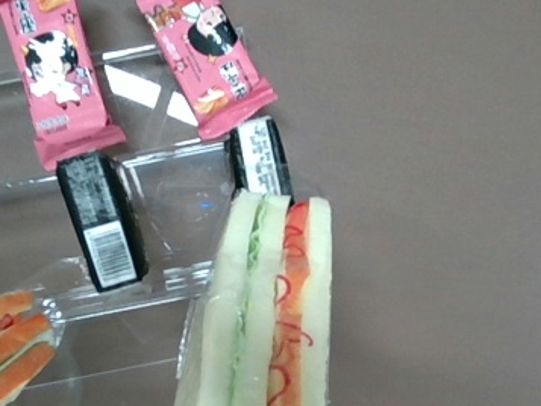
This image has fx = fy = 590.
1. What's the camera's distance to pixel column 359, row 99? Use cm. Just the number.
46.5
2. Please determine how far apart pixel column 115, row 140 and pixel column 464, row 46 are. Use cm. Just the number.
27.6
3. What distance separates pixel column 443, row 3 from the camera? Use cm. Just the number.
47.2
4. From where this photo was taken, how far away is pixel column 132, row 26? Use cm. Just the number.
44.8
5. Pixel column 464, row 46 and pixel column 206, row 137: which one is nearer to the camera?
pixel column 206, row 137
